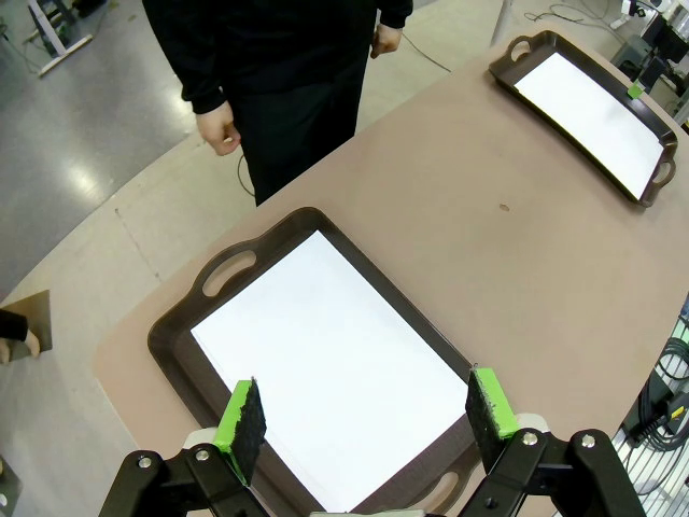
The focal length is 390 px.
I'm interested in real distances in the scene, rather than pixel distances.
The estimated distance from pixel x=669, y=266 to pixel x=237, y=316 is 713 millimeters.
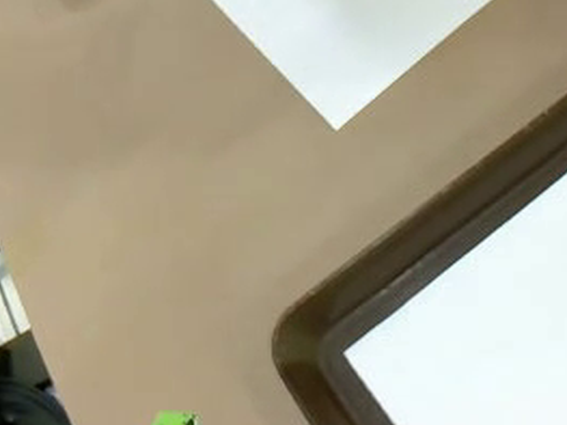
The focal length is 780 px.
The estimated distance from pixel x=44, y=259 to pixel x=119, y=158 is 104 millimeters.
